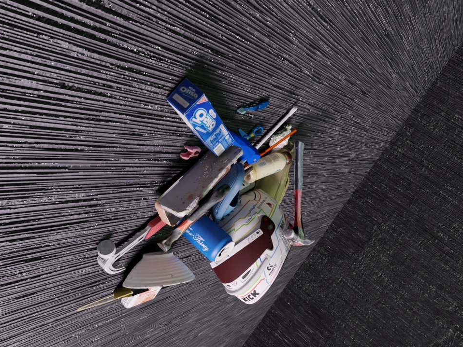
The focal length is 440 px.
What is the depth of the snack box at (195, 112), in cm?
88.6
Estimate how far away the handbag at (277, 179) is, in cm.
142.3
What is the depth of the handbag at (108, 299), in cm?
105.6
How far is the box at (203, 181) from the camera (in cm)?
99.1
